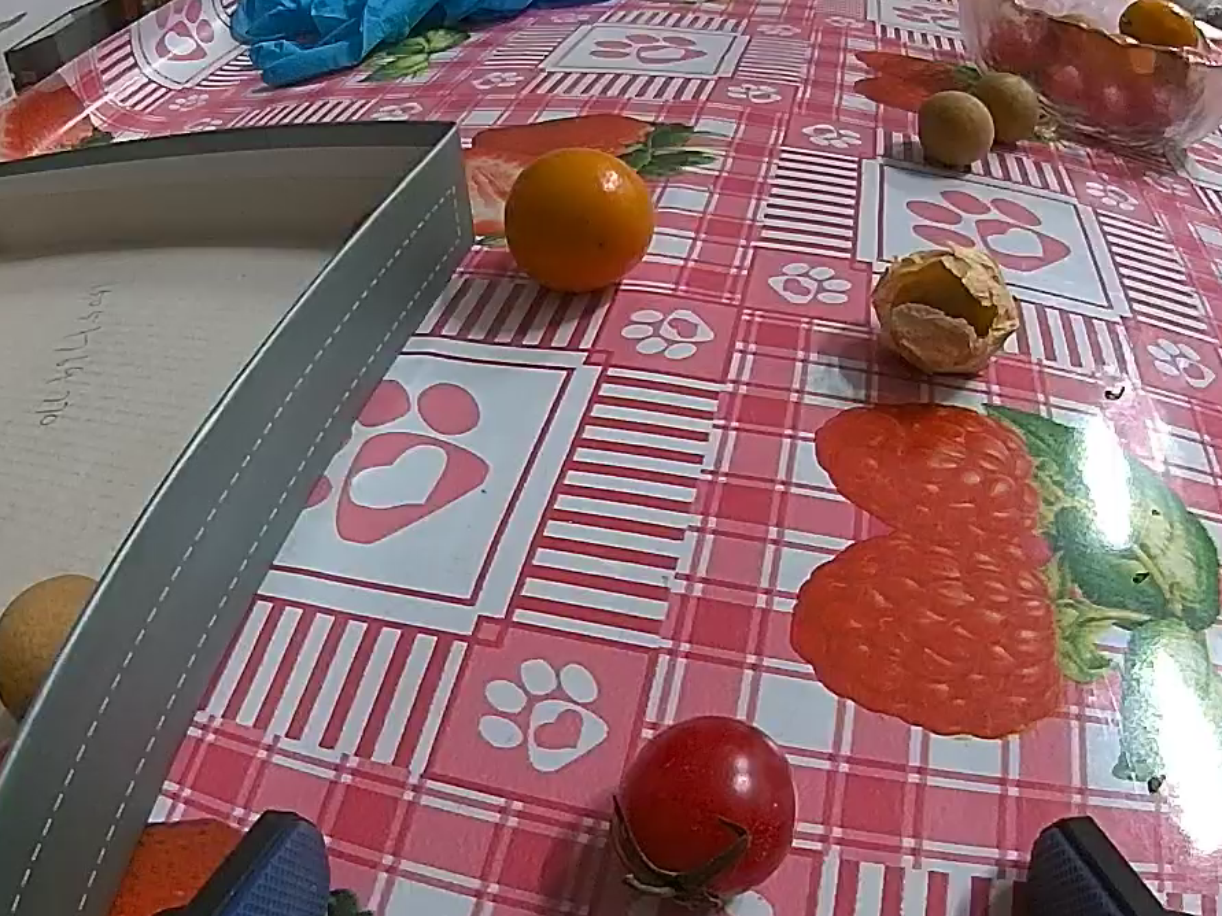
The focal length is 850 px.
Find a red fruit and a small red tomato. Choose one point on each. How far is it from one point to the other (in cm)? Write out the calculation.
Red fruit: pixel (940, 636), depth ≈ 13.6 cm
Small red tomato: pixel (704, 804), depth ≈ 9.7 cm
Offset in the image plane ≈ 4.4 cm
Depth offset = 13.6 - 9.7 = 3.9 cm
Total distance = sqrt(offset in the image plane^2 + depth offset^2) = sqrt(4.4^2 + 3.9^2) = 5.9 cm
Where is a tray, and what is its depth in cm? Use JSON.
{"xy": [109, 364], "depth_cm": 17.4}
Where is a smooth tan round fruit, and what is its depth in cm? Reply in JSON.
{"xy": [33, 624], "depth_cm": 10.3}
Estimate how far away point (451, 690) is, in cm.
12.9
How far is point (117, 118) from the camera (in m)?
0.28
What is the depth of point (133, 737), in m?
0.11
